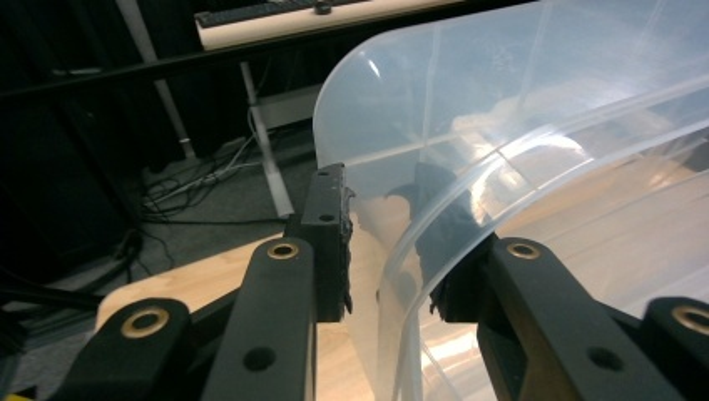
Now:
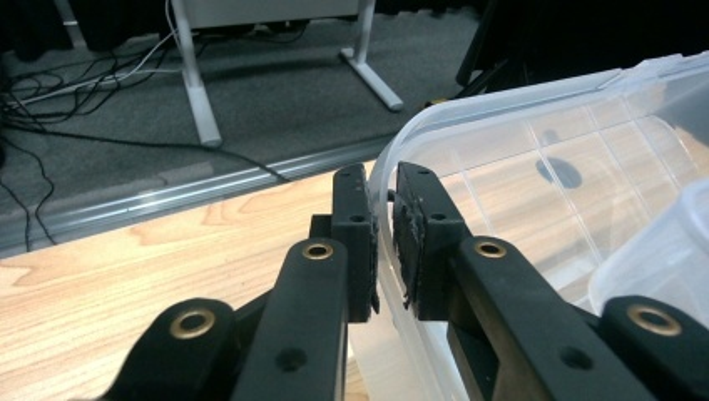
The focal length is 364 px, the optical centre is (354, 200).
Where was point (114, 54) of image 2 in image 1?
[213, 157]
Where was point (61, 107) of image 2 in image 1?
[178, 202]
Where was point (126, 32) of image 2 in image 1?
[221, 140]
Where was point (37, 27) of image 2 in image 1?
[164, 147]
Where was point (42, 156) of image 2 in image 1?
[166, 240]
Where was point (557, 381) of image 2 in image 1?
on the gripper
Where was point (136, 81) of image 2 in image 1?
[229, 175]
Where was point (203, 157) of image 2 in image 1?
[280, 228]
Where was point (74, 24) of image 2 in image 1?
[187, 140]
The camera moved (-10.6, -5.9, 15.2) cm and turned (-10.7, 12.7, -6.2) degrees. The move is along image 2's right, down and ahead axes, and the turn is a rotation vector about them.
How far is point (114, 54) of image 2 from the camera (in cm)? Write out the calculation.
In image 1: (213, 157)
Lens distortion: small
Corrected for the turn = (213, 157) rotated by (10.7, -12.7, 6.2) degrees = (110, 52)
Parallax in x = 110 - 114 = -4 px, too small to triangulate
Depth by eye ≈ 155.6 cm
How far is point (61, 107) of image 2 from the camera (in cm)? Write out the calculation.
In image 1: (178, 202)
Lens distortion: small
Corrected for the turn = (178, 202) rotated by (10.7, -12.7, 6.2) degrees = (63, 101)
Parallax in y = 101 - 107 = -6 px, too small to triangulate
Depth by eye ≈ 129.7 cm
